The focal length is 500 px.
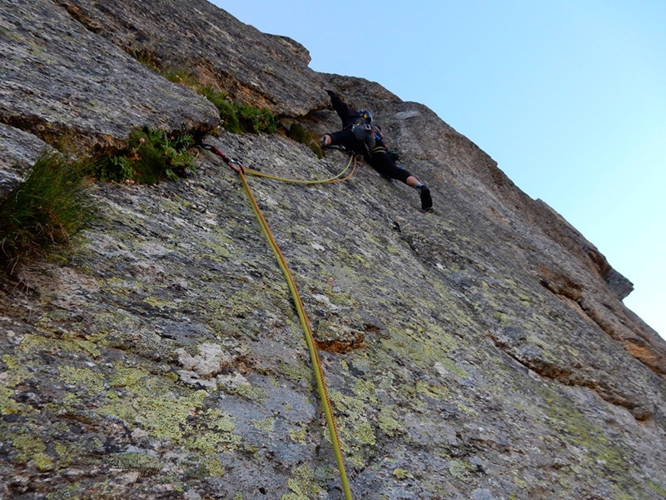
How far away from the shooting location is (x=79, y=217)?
297 centimetres

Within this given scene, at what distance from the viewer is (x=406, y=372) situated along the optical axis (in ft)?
12.8

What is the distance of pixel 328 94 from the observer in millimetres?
9875

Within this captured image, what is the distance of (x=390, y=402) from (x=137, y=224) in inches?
84.5

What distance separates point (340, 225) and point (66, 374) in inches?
156

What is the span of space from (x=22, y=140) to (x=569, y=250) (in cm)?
1195

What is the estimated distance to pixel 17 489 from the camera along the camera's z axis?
5.64 ft

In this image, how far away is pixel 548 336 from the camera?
20.0 ft

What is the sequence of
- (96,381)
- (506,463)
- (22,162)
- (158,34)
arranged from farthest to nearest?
(158,34)
(506,463)
(22,162)
(96,381)

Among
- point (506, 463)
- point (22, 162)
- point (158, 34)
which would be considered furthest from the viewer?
point (158, 34)

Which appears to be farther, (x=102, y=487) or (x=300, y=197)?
(x=300, y=197)

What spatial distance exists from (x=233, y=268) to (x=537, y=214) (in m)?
10.8

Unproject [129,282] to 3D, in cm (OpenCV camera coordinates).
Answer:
(-120, 19, 296)

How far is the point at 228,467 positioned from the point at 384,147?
24.5 ft

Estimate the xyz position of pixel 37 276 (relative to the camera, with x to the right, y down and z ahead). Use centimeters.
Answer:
(-150, 13, 256)

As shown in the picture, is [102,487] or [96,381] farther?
[96,381]

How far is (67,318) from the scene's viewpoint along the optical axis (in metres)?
2.45

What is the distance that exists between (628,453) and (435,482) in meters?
2.84

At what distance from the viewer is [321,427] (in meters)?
2.88

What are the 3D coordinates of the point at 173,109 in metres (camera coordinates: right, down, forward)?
(-1.58, -1.39, 4.97)

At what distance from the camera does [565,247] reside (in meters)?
12.2

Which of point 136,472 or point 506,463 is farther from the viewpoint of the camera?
point 506,463

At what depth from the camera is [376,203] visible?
7.49 m
